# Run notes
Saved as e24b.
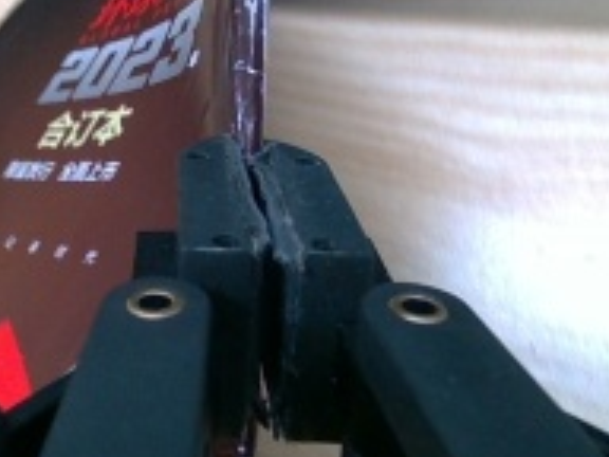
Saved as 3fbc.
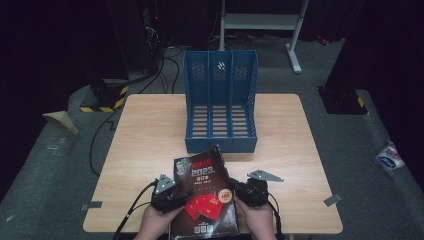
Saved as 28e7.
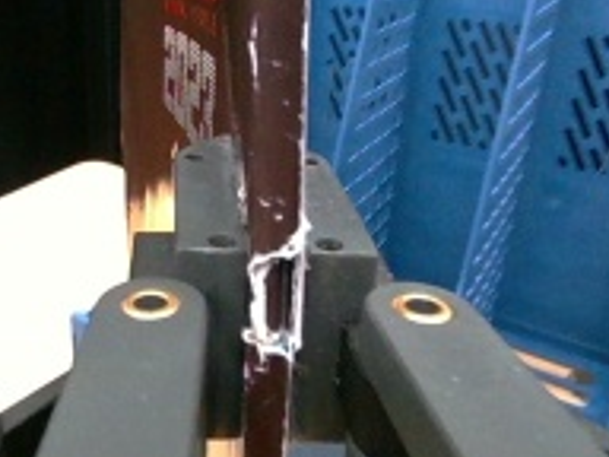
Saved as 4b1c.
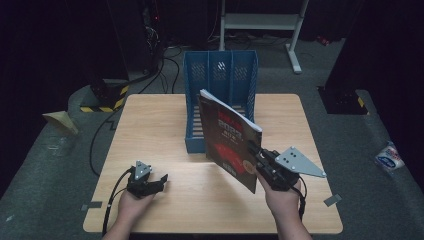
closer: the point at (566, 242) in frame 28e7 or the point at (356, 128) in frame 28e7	point at (356, 128) in frame 28e7
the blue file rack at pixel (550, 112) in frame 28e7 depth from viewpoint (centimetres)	45.8
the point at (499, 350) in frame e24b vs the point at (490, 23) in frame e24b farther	point at (490, 23) in frame e24b
